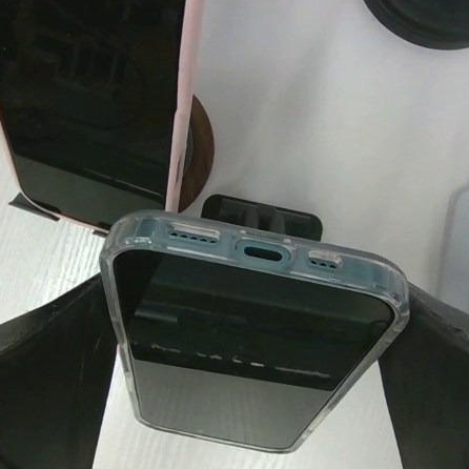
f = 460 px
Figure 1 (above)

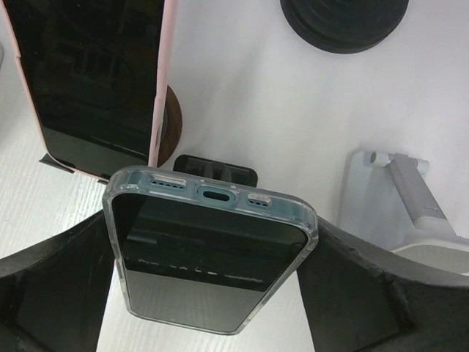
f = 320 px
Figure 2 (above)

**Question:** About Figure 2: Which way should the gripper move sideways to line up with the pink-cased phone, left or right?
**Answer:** left

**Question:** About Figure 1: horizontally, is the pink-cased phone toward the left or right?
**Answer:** left

